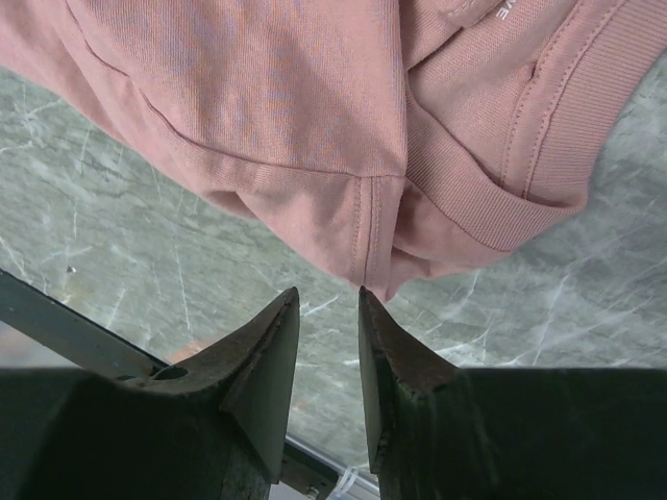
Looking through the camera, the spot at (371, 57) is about 5 inches away.
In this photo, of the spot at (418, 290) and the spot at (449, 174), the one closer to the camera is the spot at (449, 174).
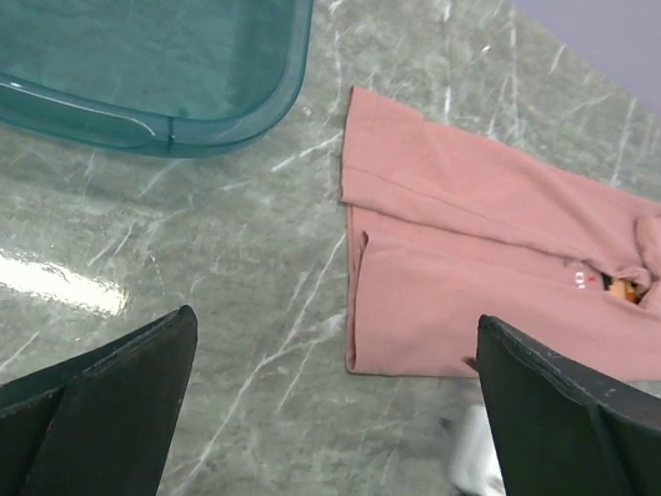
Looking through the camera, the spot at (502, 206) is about 19 inches away.
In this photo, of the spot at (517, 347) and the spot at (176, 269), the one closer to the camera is the spot at (517, 347).
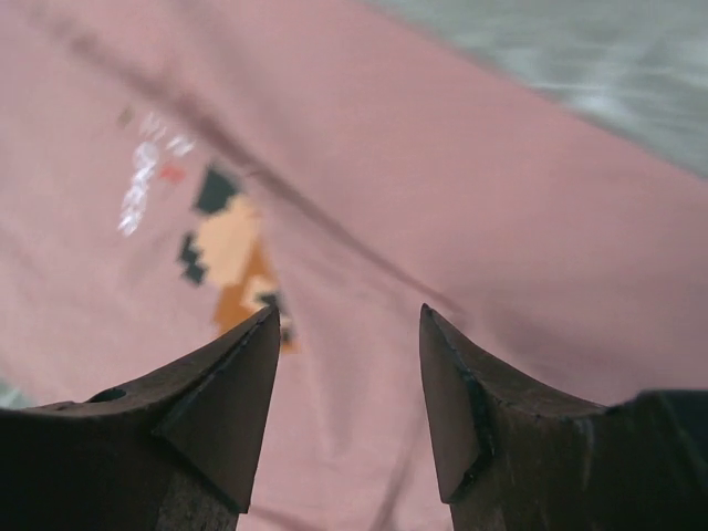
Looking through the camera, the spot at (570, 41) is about 7 inches away.
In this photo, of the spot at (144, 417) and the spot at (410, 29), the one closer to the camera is the spot at (144, 417).
